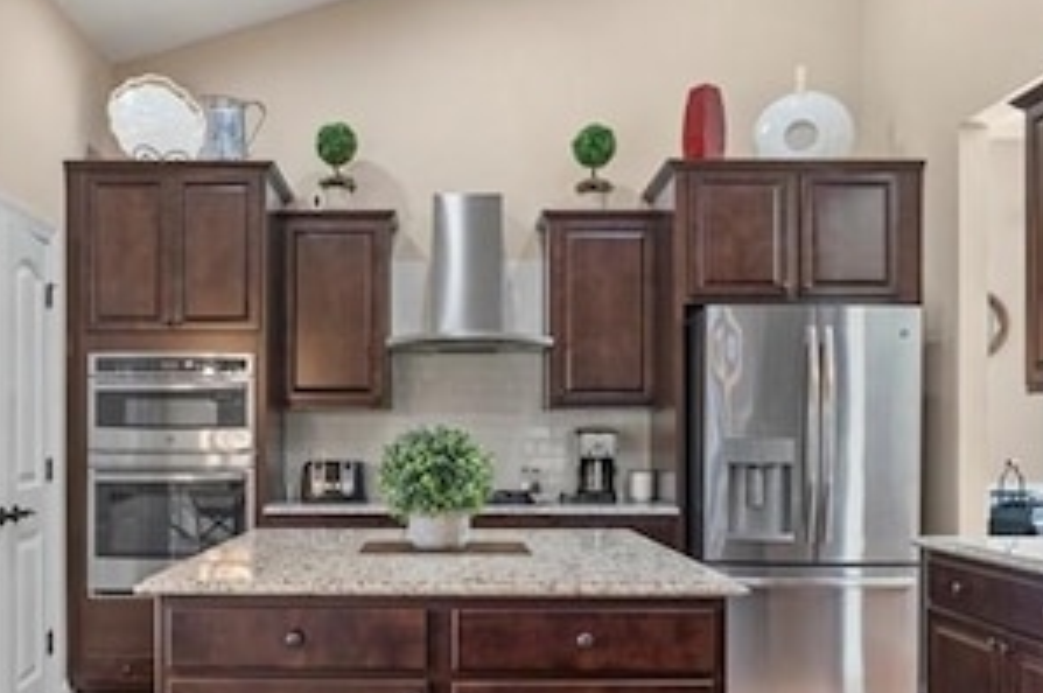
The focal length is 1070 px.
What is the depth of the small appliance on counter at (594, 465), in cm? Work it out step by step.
Endpoints: (598, 427), (597, 504)
Physical span: about 38.0 cm
Apparent span = sqrt((598 - 597)^2 + (504 - 427)^2) = 77 px
Distance from the camera = focal length * physical span / apparent span = 1070 * 38.0 / 77 = 528.1 cm
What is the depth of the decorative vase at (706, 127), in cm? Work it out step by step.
Endpoints: (703, 83), (703, 160)
Physical span: about 35.7 cm
Apparent span = 160 - 83 = 77 px
Distance from the camera = focal length * physical span / apparent span = 1070 * 35.7 / 77 = 496.1 cm
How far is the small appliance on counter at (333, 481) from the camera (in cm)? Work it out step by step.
Endpoints: (299, 481), (366, 481)
Physical span: about 33.1 cm
Apparent span = 366 - 299 = 67 px
Distance from the camera = focal length * physical span / apparent span = 1070 * 33.1 / 67 = 528.6 cm
